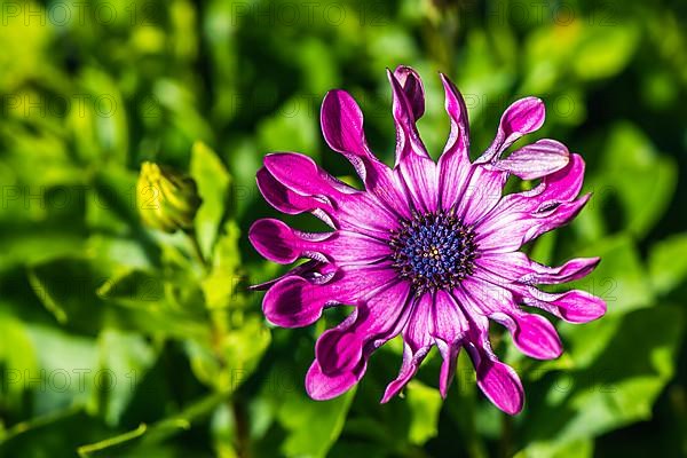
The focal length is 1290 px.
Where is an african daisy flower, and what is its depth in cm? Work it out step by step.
Location: (425, 245)
Opposite edges: (253, 245), (597, 259)
Size in pixels = √((597 - 253)² + (259 - 245)²) = 344 px
Physical size ≈ 5.7 cm
Depth = focal length · physical size / size in pixels = 1290 · 5.7 / 344 = 21.4 cm
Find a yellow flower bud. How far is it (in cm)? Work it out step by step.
Location: (166, 198)
Opposite edges: (141, 165), (189, 228)
Size in pixels = √((189 - 141)² + (228 - 165)²) = 79 px
Physical size ≈ 1.4 cm
Depth = focal length · physical size / size in pixels = 1290 · 1.4 / 79 = 22.9 cm
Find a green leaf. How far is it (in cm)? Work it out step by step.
Location: (609, 381)
Opposite edges: (523, 442), (682, 323)
Size in pixels = √((682 - 523)² + (442 - 323)²) = 199 px
Physical size ≈ 4.0 cm
Depth = focal length · physical size / size in pixels = 1290 · 4.0 / 199 = 25.9 cm
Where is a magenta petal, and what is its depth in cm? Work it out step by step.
Location: (313, 244)
Opposite edges: (249, 237), (389, 252)
Size in pixels = √((389 - 249)² + (252 - 237)²) = 141 px
Physical size ≈ 2.3 cm
Depth = focal length · physical size / size in pixels = 1290 · 2.3 / 141 = 21.0 cm
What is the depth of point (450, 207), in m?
0.228
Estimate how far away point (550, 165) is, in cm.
20.6
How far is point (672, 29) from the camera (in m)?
0.352
